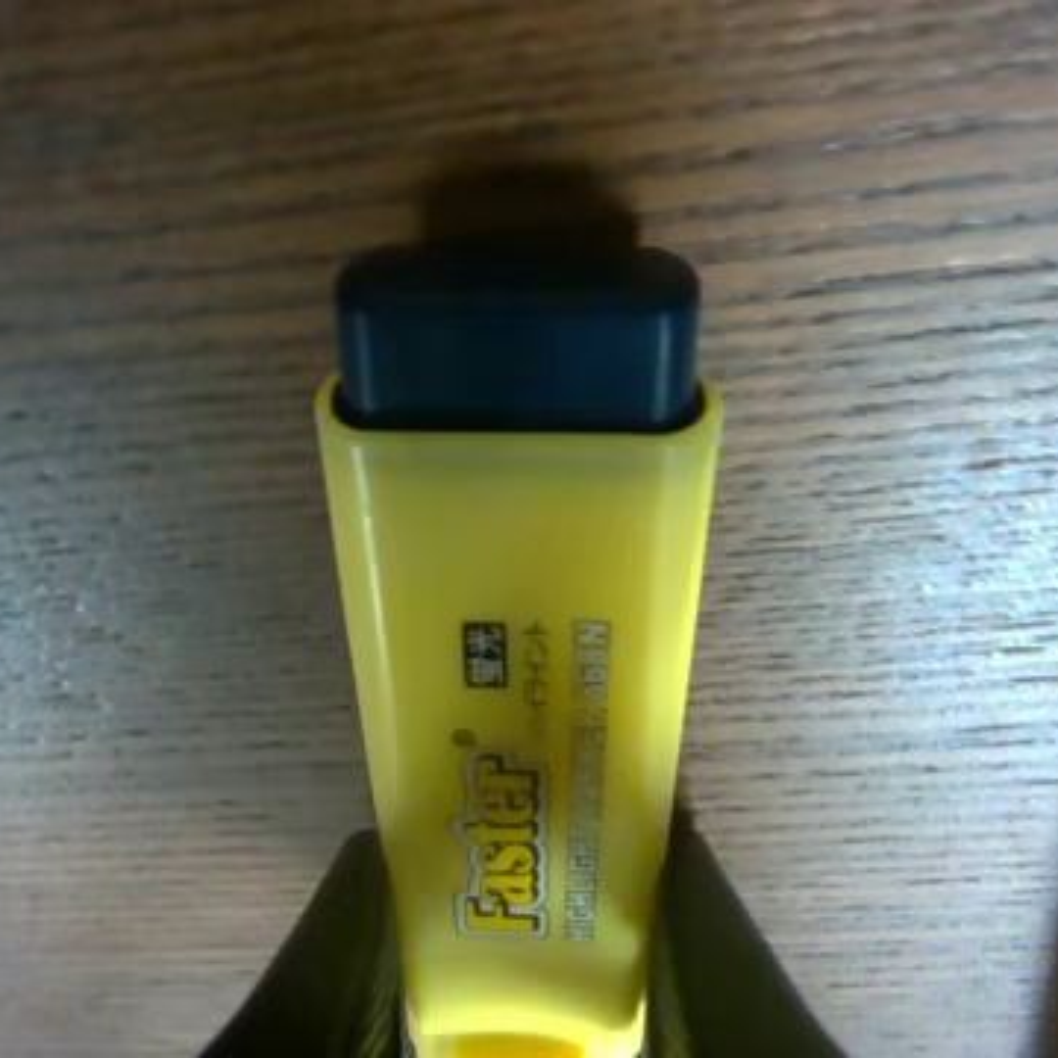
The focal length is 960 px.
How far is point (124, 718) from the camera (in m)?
0.092
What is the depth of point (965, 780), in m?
0.090
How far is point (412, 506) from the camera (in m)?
0.062
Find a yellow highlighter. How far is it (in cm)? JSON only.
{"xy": [515, 412], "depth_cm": 5.9}
